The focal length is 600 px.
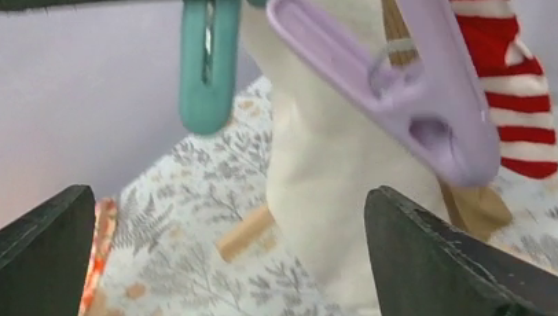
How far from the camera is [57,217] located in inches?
4.55

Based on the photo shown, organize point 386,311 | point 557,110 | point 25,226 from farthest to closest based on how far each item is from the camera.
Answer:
point 557,110 > point 386,311 > point 25,226

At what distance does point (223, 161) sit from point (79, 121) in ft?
0.617

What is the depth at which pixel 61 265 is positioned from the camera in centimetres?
11.8

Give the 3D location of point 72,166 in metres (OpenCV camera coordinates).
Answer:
(-0.265, 0.011, 0.742)

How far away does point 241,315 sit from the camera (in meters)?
0.558

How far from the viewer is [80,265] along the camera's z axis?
134 millimetres

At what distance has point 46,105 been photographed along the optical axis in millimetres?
691

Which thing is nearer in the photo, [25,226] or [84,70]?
[25,226]

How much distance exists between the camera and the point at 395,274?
12.6cm

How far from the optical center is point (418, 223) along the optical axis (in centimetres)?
11.5

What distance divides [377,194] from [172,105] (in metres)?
0.701

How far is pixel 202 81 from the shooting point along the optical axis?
6.24 inches

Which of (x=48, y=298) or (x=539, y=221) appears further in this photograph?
(x=539, y=221)

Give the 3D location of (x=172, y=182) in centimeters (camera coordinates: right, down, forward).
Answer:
(-13.3, 2.9, 73.2)

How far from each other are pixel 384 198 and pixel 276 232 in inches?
19.37

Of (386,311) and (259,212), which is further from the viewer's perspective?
(259,212)

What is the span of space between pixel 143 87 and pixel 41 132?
0.479 ft

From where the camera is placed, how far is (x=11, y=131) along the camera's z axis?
26.42 inches

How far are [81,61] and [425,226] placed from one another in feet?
2.160

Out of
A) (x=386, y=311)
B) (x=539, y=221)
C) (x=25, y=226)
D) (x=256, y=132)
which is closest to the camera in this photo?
(x=25, y=226)

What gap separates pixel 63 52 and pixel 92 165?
157mm

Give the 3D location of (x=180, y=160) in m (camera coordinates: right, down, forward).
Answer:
(-0.127, 0.002, 0.759)
